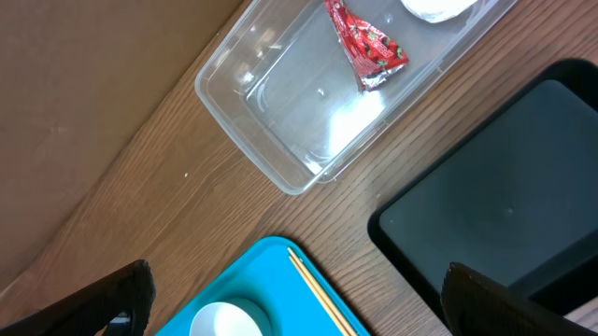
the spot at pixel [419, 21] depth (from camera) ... 37.0 cm.
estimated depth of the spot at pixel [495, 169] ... 34.9 cm.
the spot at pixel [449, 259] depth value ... 36.5 cm.
